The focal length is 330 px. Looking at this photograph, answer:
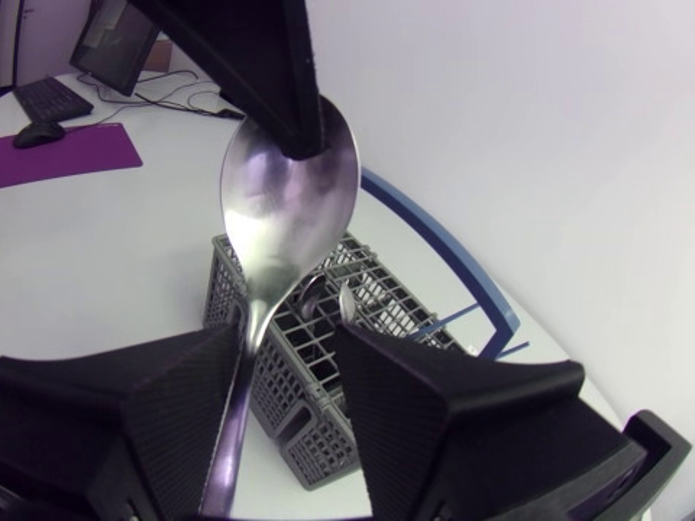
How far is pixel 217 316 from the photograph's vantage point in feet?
0.952

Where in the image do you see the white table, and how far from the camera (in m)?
(58, 275), 0.272 m

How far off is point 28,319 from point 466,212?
81.0cm

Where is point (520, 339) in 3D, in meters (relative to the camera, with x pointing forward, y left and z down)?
(0.560, -0.337, 0.151)

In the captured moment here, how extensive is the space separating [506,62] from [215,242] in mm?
688

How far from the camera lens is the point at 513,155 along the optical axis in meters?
0.619

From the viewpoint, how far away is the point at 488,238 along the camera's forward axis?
704 millimetres

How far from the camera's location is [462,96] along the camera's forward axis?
2.143ft

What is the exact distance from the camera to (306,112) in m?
0.089

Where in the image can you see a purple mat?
(78, 152)

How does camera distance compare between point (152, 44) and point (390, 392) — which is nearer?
point (390, 392)

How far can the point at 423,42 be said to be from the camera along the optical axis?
66.5 centimetres

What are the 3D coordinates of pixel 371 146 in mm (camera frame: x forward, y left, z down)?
(854, -71, -304)

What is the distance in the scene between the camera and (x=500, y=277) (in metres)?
0.701

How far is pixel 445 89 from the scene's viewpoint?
67.5 cm

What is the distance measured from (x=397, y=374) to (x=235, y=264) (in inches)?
7.96

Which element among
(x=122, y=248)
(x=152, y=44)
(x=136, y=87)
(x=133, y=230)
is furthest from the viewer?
(x=136, y=87)

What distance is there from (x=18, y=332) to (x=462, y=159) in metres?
0.835

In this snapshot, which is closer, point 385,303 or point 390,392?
point 390,392

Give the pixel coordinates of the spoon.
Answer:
[272, 203]
